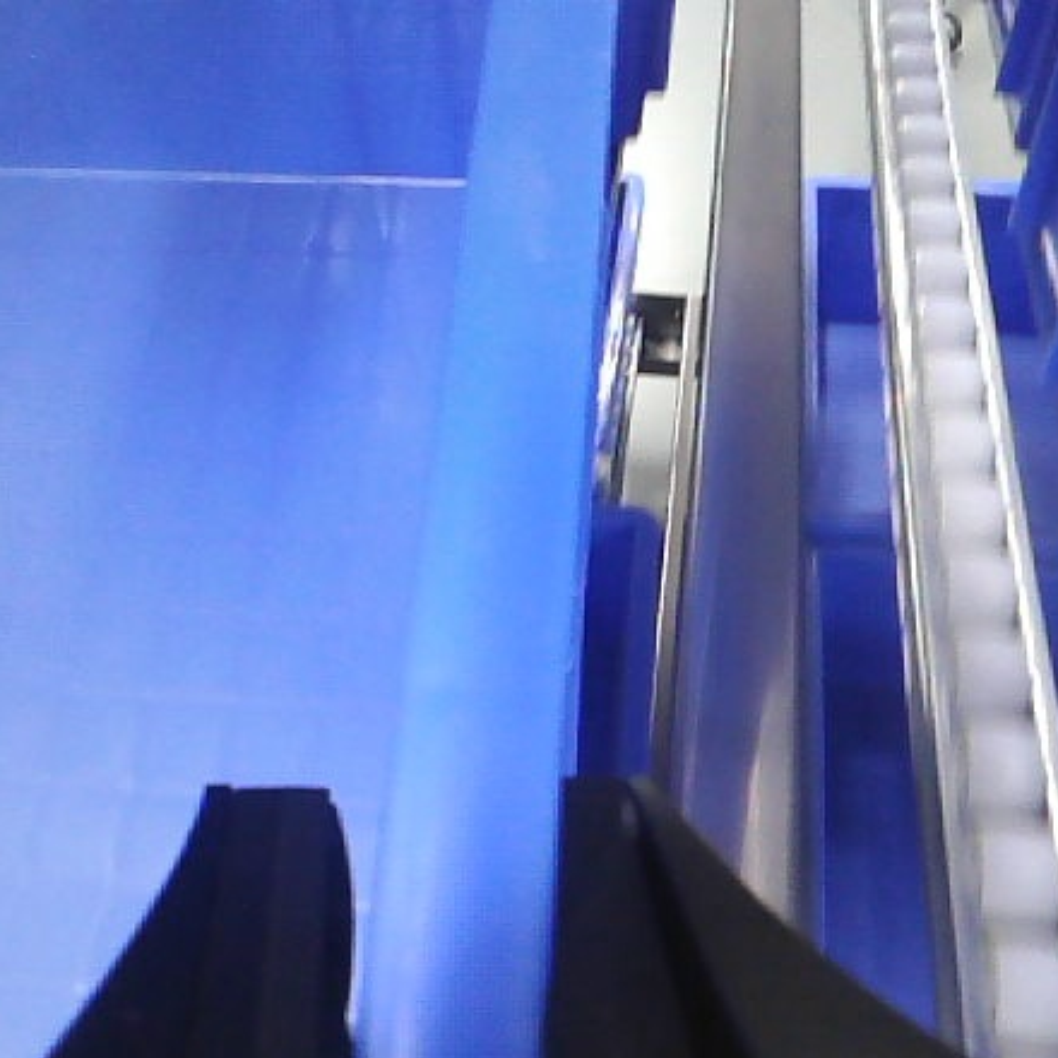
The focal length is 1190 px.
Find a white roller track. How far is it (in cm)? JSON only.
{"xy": [1032, 1023], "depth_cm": 32.8}
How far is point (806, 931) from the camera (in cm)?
33.4
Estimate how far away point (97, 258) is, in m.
0.34
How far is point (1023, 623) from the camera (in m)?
0.41
